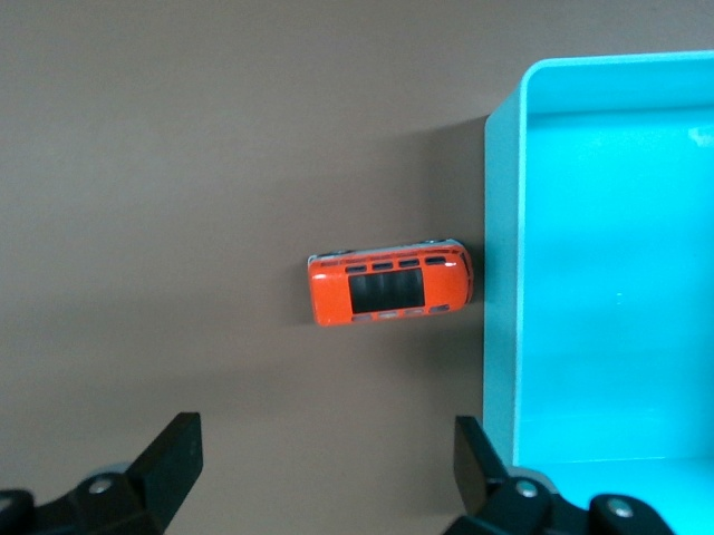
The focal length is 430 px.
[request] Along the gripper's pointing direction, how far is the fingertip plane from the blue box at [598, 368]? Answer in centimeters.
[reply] 19.5
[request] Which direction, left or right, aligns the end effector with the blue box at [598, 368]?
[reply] right
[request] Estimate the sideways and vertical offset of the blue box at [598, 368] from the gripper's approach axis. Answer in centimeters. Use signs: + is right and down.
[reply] (21.6, 4.8)
